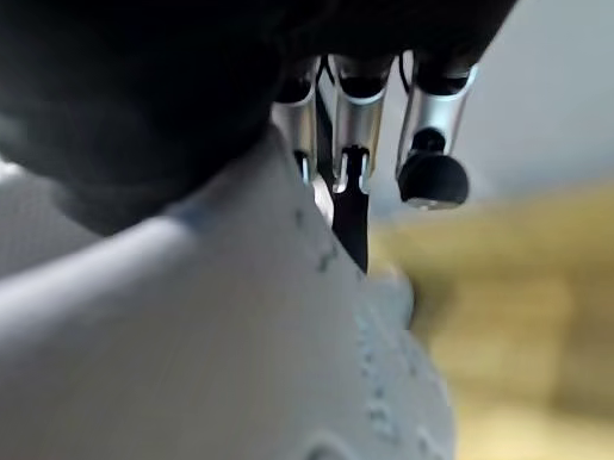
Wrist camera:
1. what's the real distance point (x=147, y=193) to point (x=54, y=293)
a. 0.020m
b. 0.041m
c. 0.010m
a
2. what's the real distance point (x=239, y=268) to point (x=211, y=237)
0.007m
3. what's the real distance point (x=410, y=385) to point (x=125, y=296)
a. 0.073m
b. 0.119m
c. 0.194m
a
